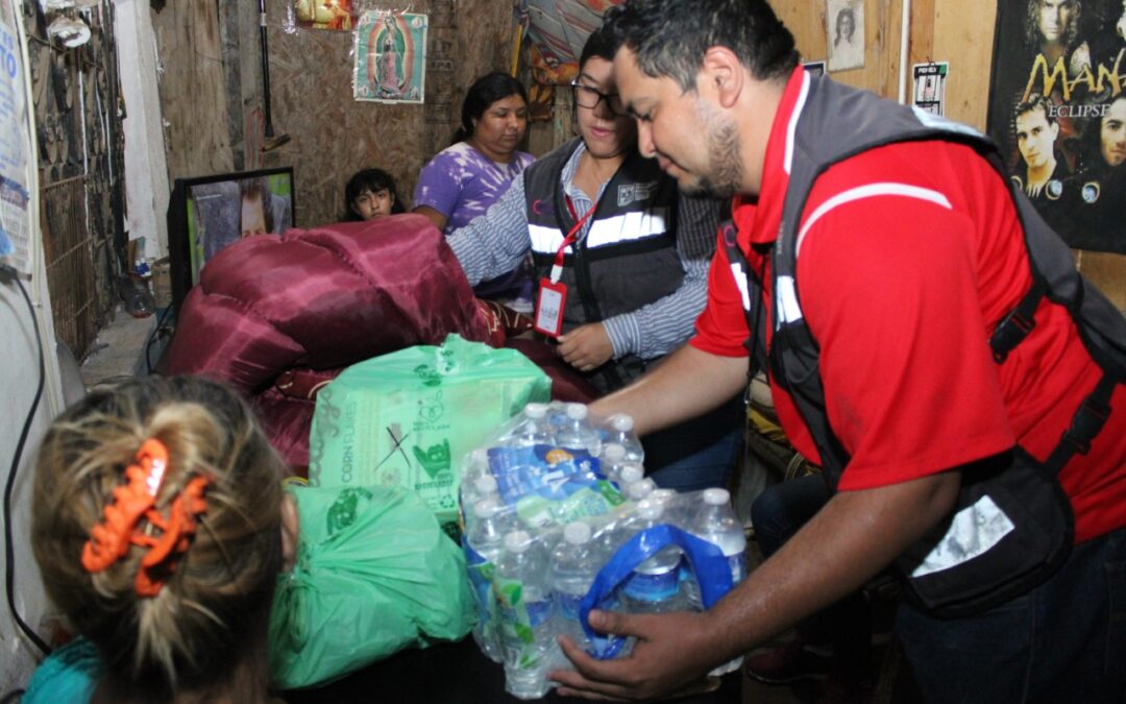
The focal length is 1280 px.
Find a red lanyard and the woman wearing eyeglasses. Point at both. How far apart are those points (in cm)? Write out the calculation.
Red lanyard: pixel (568, 239), depth: about 204.4 cm
Woman wearing eyeglasses: pixel (610, 263), depth: about 202.4 cm
Offset across the image: about 7.6 cm
Depth offset = 204.4 - 202.4 = 2.0 cm
Distance = sqrt(offset across the image^2 + depth offset^2) = sqrt(7.6^2 + 2.0^2) = 7.9 cm
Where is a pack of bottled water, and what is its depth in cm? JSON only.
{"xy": [582, 539], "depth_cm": 135.8}
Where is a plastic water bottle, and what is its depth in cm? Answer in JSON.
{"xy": [723, 538], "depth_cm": 137.6}
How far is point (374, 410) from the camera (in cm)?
170.1
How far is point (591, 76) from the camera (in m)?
2.007
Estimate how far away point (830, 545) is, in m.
1.291
